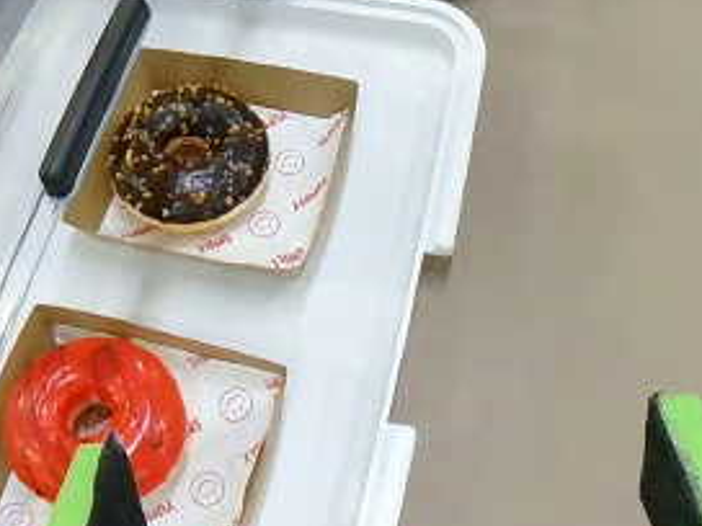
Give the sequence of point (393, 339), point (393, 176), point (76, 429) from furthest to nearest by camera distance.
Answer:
point (393, 176) > point (393, 339) > point (76, 429)

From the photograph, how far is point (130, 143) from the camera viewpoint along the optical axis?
52.7 cm

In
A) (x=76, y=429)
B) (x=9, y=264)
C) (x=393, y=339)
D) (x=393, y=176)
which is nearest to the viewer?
(x=9, y=264)

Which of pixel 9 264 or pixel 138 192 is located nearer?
pixel 9 264

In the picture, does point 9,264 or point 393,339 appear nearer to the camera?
point 9,264

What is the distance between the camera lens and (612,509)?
456 mm

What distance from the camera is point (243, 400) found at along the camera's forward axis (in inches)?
18.64

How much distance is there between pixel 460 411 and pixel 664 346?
0.120 metres

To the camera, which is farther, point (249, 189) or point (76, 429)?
point (249, 189)

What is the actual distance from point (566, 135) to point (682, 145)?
2.97 inches

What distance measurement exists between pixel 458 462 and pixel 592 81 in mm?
263

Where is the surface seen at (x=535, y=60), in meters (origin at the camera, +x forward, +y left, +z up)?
(0.589, -0.121, 0.130)

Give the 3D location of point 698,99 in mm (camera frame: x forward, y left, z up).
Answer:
(573, -226, 102)

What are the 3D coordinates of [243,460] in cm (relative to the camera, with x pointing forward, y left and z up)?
(46.4, 5.3, -10.0)

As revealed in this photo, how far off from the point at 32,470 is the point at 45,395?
0.039m

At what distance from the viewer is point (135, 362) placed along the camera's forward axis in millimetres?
460

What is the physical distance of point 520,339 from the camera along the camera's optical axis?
1.645 ft

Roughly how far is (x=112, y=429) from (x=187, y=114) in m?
0.193

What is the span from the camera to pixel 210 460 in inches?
18.28

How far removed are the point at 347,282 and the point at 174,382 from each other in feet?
0.363

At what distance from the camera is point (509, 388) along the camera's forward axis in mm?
489

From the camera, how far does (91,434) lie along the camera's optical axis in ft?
1.476

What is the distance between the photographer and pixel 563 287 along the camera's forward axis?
51.5 centimetres
